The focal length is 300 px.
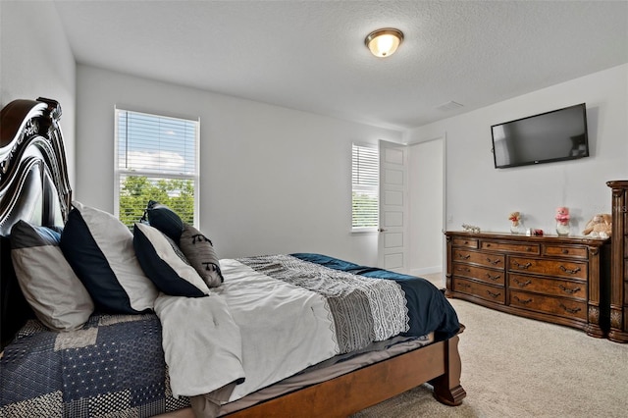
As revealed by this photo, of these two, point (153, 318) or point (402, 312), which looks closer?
point (153, 318)

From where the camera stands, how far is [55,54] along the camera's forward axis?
7.19 feet

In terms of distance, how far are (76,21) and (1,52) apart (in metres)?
1.51

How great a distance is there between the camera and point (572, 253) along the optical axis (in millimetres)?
3082

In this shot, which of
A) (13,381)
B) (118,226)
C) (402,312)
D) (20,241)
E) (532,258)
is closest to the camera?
(13,381)

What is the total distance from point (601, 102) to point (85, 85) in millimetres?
5386

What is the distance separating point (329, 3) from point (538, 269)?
338 centimetres

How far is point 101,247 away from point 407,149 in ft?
16.5

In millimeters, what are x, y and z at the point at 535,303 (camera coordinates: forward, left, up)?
(3330, -2434, -1042)

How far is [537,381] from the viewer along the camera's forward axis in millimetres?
2100

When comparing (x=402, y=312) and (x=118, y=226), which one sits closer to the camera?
(x=118, y=226)

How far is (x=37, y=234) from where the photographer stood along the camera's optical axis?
115 cm

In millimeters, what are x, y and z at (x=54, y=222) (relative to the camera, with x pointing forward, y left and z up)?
(1863, 1597, -82)

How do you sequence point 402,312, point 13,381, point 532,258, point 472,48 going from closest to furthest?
point 13,381, point 402,312, point 472,48, point 532,258

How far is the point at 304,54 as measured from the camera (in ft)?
9.36

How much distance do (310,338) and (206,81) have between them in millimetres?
3140

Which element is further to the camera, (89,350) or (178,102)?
(178,102)

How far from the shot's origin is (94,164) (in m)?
3.14

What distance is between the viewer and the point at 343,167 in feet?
15.9

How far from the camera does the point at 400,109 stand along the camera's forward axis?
438 centimetres

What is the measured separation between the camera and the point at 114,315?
1.26m

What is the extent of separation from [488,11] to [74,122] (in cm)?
375

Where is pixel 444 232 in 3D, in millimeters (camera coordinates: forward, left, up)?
(4414, -1910, -336)
